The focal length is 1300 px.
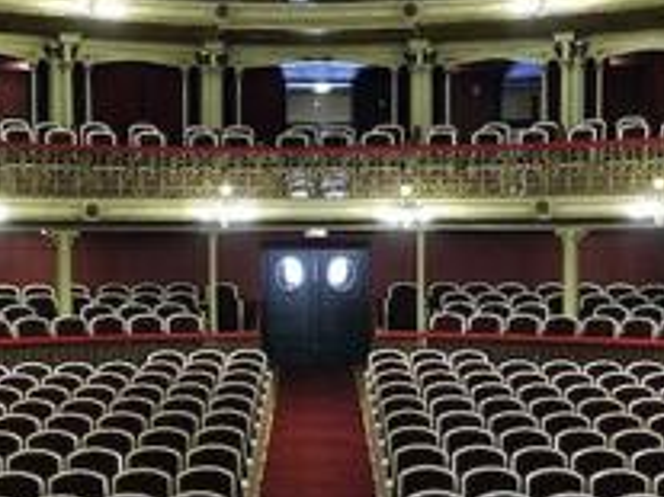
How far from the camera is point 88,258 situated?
26.5 m

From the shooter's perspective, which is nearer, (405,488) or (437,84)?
(405,488)

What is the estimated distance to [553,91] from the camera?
27.7m

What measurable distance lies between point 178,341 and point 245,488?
970cm

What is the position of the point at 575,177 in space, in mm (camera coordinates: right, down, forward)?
(4249, -1223, 22825)

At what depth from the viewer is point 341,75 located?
2895cm

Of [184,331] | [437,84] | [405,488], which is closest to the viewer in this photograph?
[405,488]

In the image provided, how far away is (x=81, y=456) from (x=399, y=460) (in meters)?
2.93

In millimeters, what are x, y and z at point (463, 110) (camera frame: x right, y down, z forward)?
(2866, -2998, 28562)

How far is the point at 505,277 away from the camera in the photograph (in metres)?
27.0

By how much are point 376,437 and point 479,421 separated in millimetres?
1739

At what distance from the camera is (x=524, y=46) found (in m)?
26.6

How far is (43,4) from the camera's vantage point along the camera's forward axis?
24.2 m

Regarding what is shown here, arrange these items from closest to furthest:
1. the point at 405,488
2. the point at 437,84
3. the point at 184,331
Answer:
the point at 405,488, the point at 184,331, the point at 437,84

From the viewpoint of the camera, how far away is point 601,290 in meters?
24.8

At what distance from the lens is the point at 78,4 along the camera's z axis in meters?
24.4

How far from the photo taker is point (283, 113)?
29.1 m

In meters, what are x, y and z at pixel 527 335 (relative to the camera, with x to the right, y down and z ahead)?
(3.26, 1.45, 21.77)

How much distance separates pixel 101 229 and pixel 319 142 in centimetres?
451

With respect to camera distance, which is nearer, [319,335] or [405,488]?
[405,488]

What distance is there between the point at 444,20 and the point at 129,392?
1231 cm

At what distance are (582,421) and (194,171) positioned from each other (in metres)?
11.2
